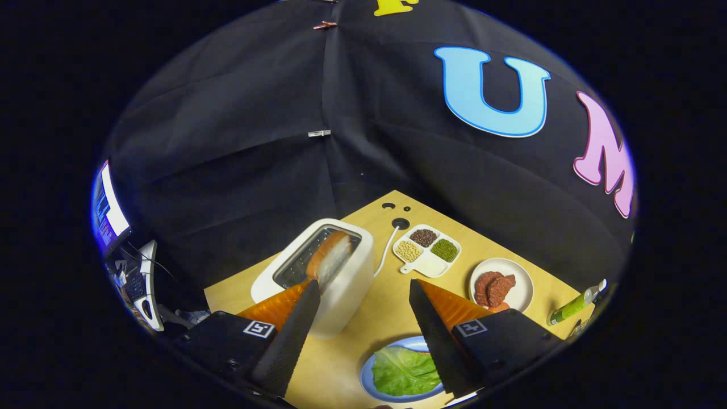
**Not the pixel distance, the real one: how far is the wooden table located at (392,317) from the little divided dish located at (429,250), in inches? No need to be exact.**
Around 8 inches.

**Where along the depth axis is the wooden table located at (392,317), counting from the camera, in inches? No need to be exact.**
Around 13 inches.

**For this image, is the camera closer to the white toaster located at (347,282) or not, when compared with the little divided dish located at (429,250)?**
Yes.

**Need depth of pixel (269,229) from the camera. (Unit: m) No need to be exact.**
Around 0.79 metres.

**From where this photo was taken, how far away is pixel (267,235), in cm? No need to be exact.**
Around 79 centimetres.

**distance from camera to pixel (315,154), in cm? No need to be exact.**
Around 81 centimetres.

